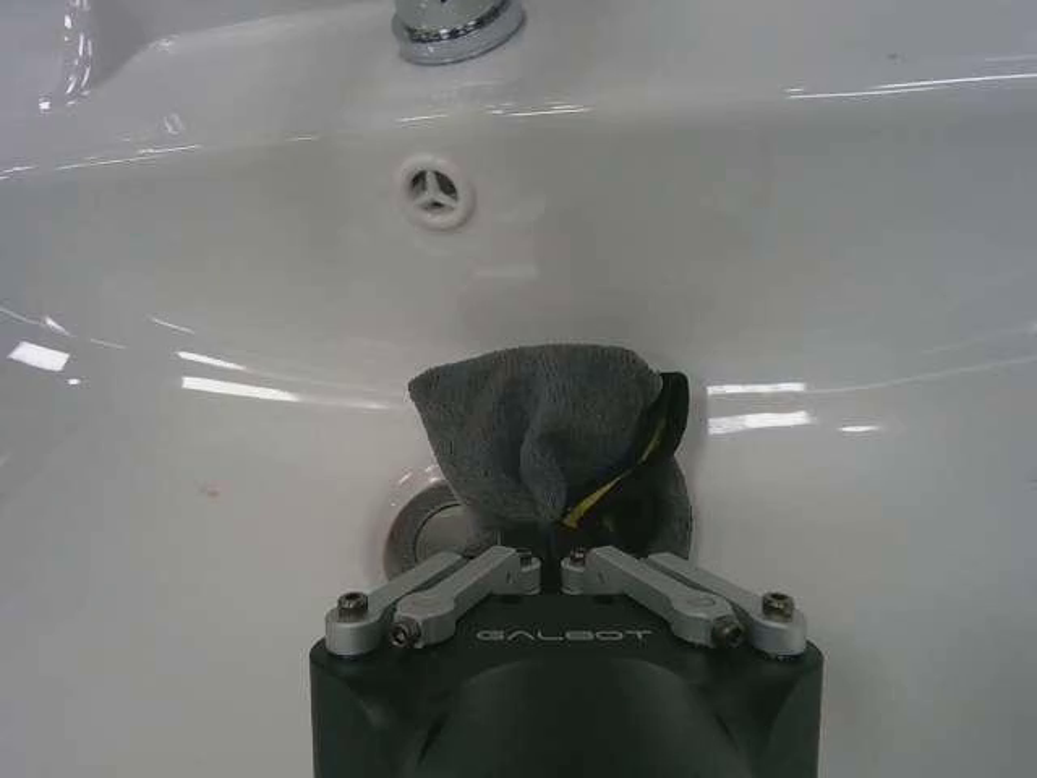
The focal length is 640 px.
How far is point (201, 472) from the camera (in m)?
0.297
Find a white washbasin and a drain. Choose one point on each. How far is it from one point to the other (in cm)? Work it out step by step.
White washbasin: at (775, 198), depth ≈ 20.0 cm
Drain: at (438, 195), depth ≈ 23.2 cm
Gap in the image plane ≈ 11.1 cm
Depth gap = 23.2 − 20.0 = 3.2 cm
Distance = √(gap in the image plane² + depth gap²) = √(11.1² + 3.2²) = 11.6 cm
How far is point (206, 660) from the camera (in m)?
0.250
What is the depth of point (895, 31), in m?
0.191
